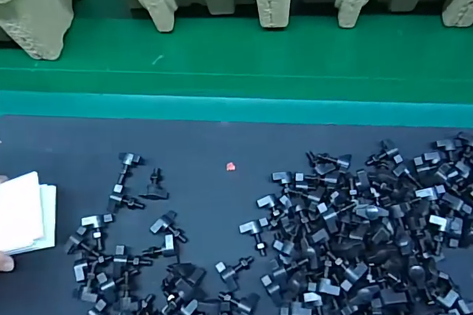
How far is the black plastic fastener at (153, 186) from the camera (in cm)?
37.8
